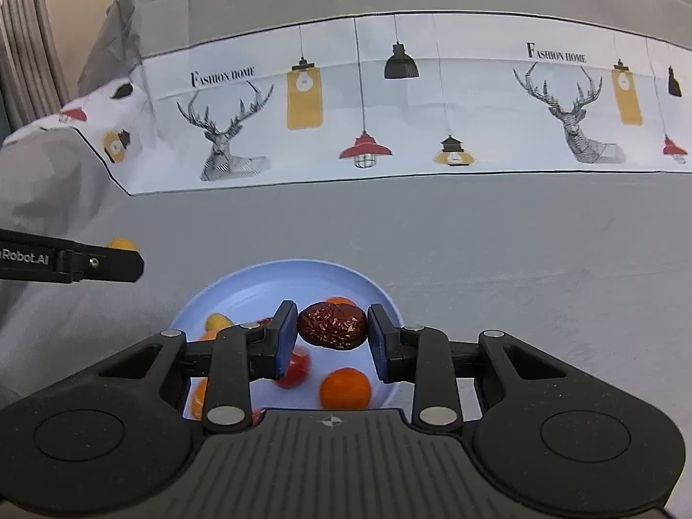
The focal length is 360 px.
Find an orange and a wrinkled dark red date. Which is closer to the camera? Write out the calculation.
Orange: at (345, 389), depth ≈ 22.4 cm
Wrinkled dark red date: at (337, 326), depth ≈ 13.4 cm
Compare the depths: 13.4 < 22.4
Closer: wrinkled dark red date
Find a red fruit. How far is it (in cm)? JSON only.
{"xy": [300, 368], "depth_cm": 25.0}
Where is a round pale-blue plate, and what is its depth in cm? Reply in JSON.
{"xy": [249, 294], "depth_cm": 33.7}
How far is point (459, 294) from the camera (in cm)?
31.4
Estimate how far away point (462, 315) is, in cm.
29.4
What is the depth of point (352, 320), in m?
0.135
